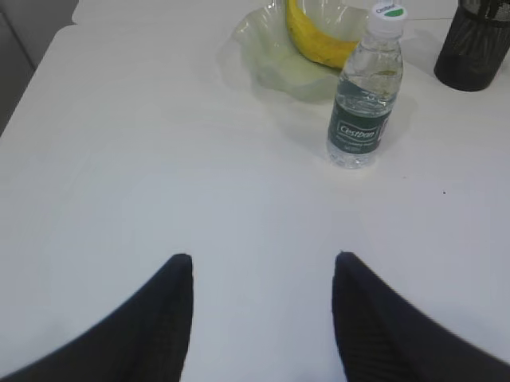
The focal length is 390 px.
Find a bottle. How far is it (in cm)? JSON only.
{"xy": [370, 76], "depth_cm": 37.1}
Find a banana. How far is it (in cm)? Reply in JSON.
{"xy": [323, 49], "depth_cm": 55.9}
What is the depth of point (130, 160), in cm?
47.4
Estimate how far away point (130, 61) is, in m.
0.602
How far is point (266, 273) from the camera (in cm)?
38.1
